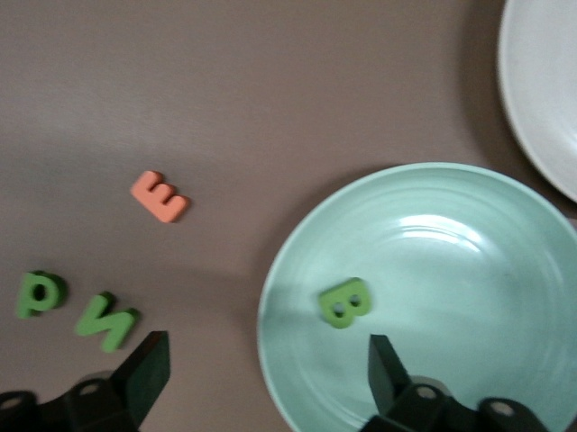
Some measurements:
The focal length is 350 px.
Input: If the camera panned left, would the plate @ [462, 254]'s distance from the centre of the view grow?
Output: yes
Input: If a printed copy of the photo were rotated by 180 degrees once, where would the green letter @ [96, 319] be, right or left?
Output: right
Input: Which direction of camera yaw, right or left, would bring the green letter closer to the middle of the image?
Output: left
